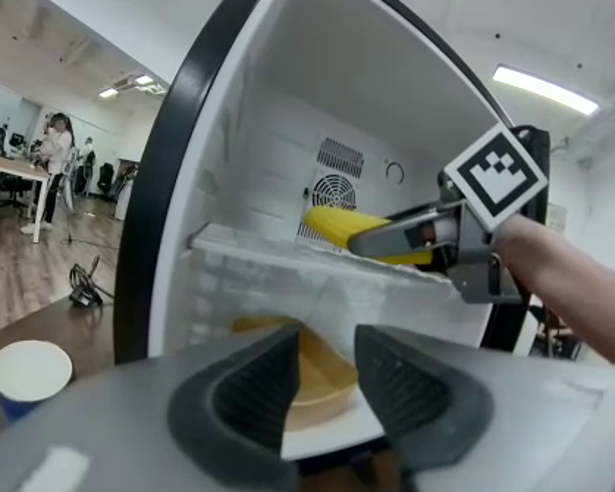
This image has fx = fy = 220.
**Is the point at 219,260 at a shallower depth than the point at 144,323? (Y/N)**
N

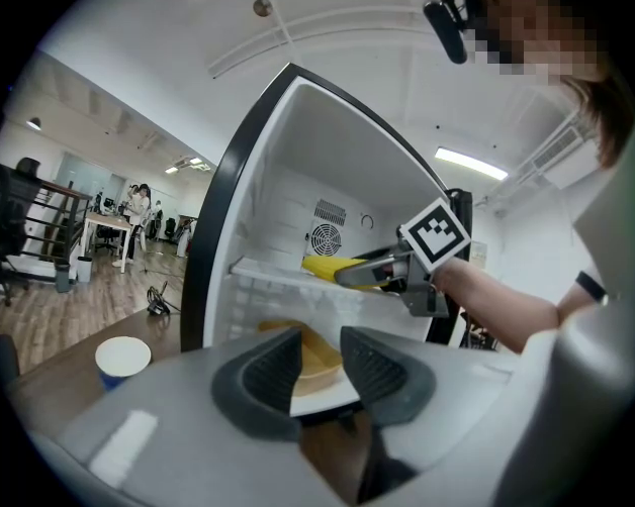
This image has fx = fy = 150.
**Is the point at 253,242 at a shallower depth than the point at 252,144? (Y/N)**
N

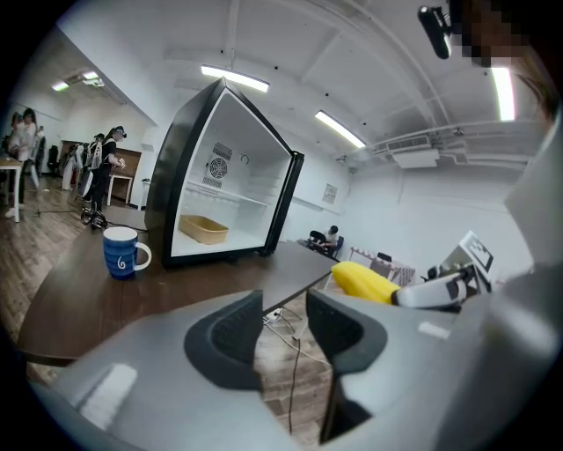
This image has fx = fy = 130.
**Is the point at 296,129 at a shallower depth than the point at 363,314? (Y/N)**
N

